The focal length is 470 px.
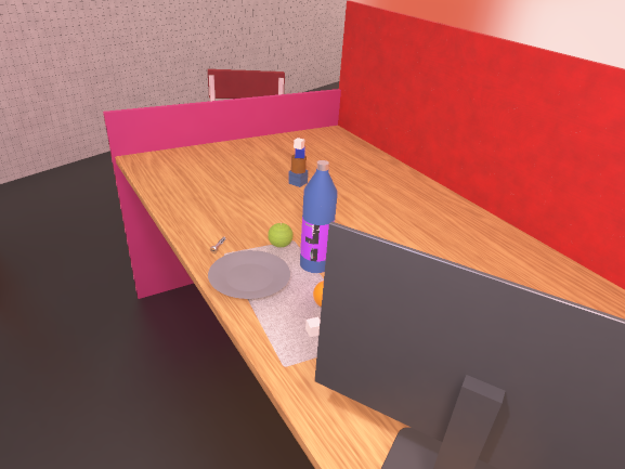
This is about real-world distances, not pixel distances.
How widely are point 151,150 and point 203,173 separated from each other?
302mm

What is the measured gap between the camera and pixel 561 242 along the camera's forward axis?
4.846 feet

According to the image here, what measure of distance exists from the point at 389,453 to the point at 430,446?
0.266 ft

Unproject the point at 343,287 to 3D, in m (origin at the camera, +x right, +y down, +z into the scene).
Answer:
(0.047, 0.080, 0.705)

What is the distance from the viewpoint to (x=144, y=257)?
217.7 cm

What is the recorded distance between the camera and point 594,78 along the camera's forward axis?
4.232 feet

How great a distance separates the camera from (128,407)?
1745 millimetres

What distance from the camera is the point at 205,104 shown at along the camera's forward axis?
1.987 metres

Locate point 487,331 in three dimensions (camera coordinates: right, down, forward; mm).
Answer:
(231, 129, 613)

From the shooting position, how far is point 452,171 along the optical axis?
5.932 feet

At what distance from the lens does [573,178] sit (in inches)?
55.09

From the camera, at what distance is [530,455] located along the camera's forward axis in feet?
2.190
